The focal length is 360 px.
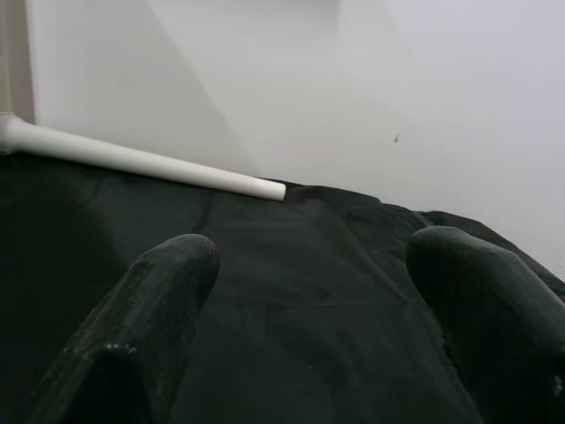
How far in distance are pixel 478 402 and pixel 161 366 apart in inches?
2.43

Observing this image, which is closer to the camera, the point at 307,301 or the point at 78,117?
the point at 307,301

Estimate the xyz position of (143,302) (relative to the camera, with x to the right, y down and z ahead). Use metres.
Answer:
(-0.025, 0.017, 0.064)

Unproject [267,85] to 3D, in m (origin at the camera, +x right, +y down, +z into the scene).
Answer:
(-0.021, -0.174, 0.511)

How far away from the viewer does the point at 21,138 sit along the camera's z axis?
46.2 cm

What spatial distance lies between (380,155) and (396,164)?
31 mm

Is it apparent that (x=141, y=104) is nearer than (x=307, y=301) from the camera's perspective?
No

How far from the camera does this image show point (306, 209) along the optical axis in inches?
20.94

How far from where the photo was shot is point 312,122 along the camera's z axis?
0.530 meters

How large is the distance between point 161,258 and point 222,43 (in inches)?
18.71

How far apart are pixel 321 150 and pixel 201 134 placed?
0.586 ft

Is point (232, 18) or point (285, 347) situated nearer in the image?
point (285, 347)

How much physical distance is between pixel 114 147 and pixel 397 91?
416 mm

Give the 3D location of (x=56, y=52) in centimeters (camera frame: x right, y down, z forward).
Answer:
(-30.7, -20.9, 48.3)

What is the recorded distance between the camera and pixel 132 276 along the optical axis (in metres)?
0.070

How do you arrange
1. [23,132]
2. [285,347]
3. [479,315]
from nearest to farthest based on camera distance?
[479,315] < [285,347] < [23,132]

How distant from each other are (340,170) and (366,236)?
0.390 ft

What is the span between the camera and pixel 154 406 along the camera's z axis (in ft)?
0.204

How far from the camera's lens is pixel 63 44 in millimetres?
481

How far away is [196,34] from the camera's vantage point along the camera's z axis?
0.481 meters

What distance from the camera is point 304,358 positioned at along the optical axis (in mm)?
264

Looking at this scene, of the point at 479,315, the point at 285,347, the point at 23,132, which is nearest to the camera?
the point at 479,315

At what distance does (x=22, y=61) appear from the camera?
461 millimetres
